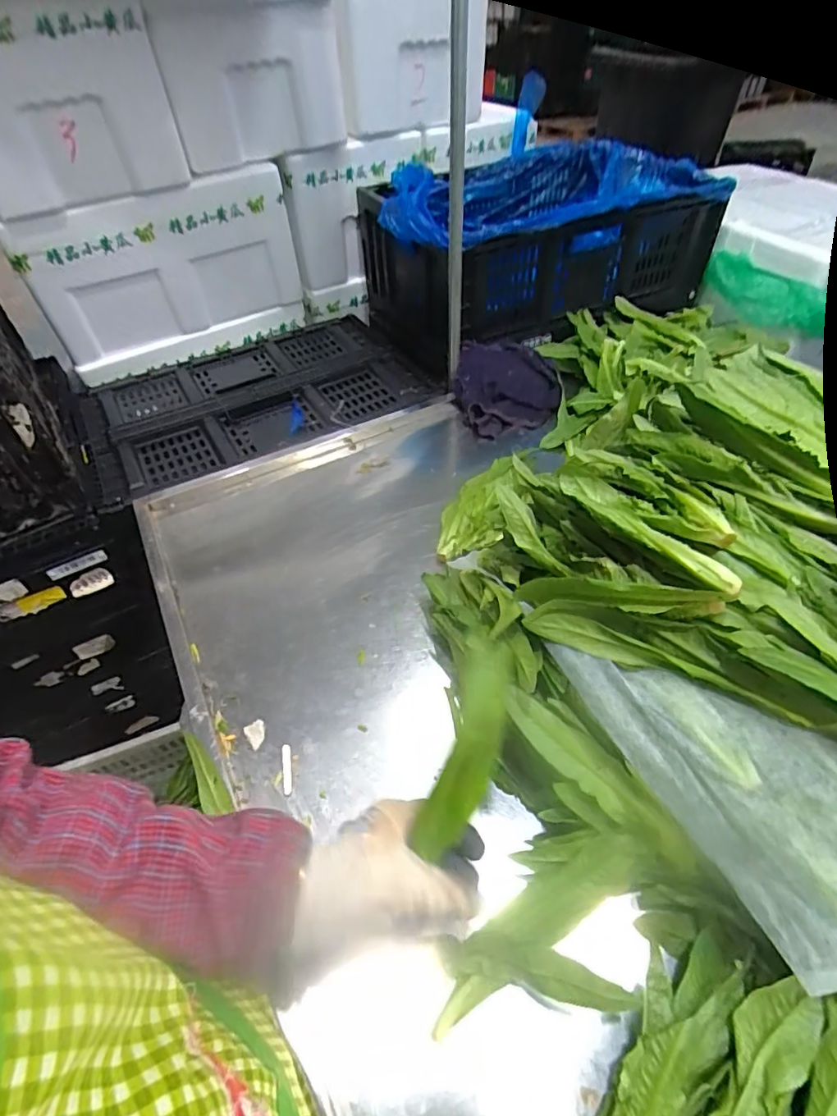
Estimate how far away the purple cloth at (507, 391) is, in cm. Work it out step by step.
Edges: (453, 390), (561, 390)
Physical span ≈ 18.1 cm
Span in pixels = 561 - 453 = 108 px
Focal length ≈ 530 px
Depth = focal length · physical span / span in pixels = 530 · 18.1 / 108 = 88.8 cm
